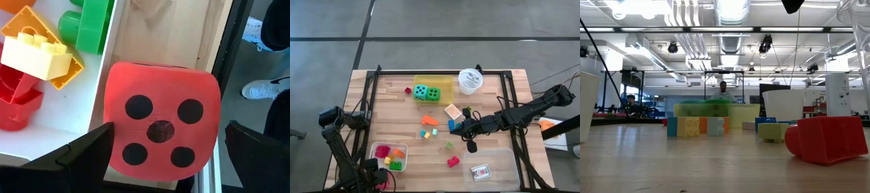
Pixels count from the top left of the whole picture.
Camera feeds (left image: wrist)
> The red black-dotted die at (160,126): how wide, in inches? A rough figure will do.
3
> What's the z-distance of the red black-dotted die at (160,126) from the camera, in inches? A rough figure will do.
4
